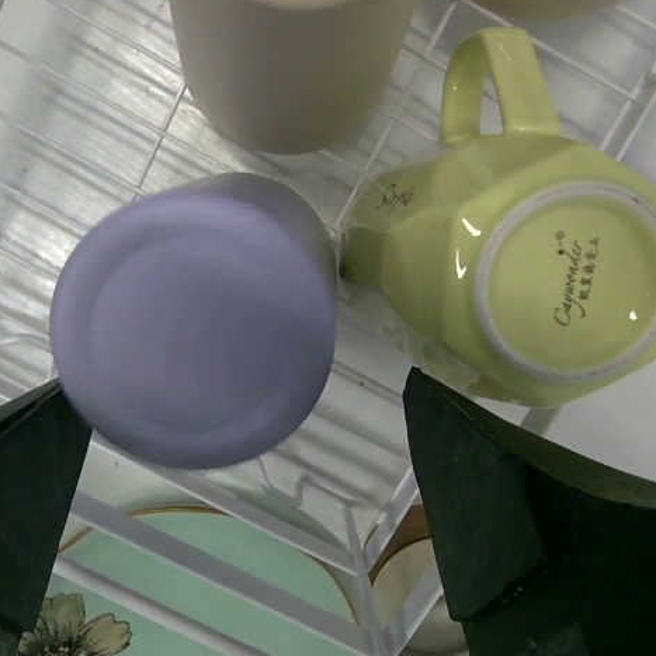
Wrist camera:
Query: Reading the image from left to right, which do you come to first, the yellow-green mug or the tan cup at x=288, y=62?
Result: the tan cup
Query: If y increases upward from the bottom of the image, is the y of the tan cup minus the y of the yellow-green mug negative or positive?
Result: positive
Query: To put the yellow-green mug on the opposite side of the tan cup in the camera's view, should it be moved right or left?
Result: left
